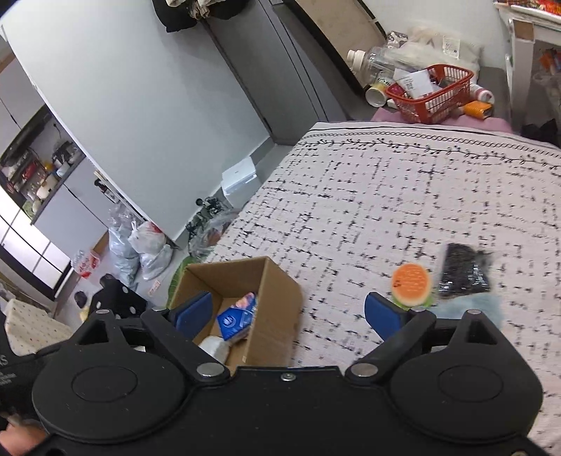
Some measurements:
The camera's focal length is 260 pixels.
What's the depth of the spot at column 247, row 108 in this frame? About 1.49 m.
Can you tell me which is farther away, the spot at column 222, row 141 or the spot at column 397, row 31? the spot at column 222, row 141
If I drew a straight line from the spot at column 247, row 108 to the spot at column 313, row 333, how long would it be? Close to 1.50 m.
